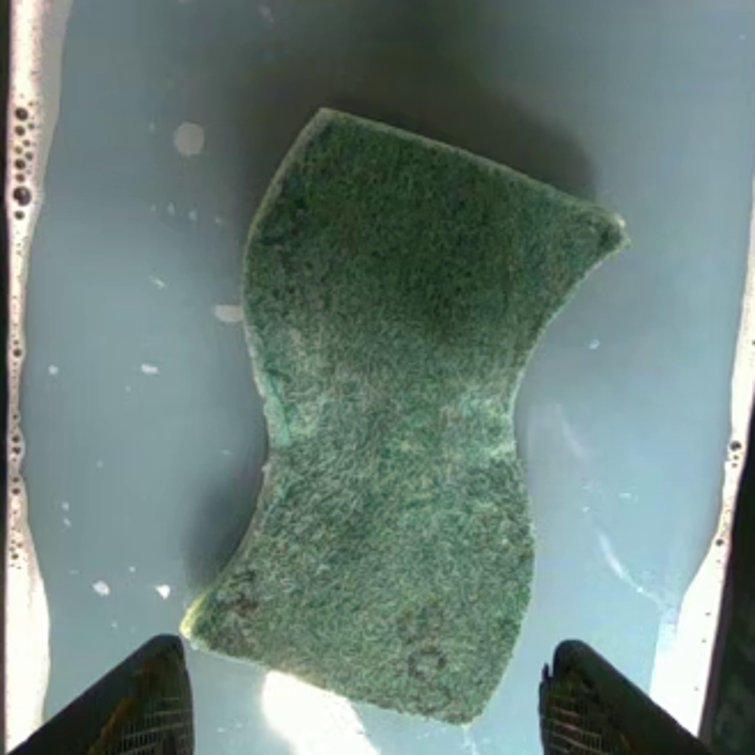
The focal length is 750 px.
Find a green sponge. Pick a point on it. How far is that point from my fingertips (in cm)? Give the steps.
Where the fingertips would meet: at (362, 678), depth ~ 9.5 cm
Green sponge: at (421, 253), depth ~ 14.4 cm
Forward = object depth - fingertip depth = 14.4 - 9.5 = 4.9 cm
Right of the fingertips ~ 1.1 cm
Down from the fingertips ~ -6.5 cm
Straight-line distance = sqrt(forward**2 + right**2 + down**2) = sqrt(4.9**2 + 1.1**2 + (-6.5)**2) = 8.2 cm
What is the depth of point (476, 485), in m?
0.157
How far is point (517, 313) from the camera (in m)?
0.148
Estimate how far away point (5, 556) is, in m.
0.174
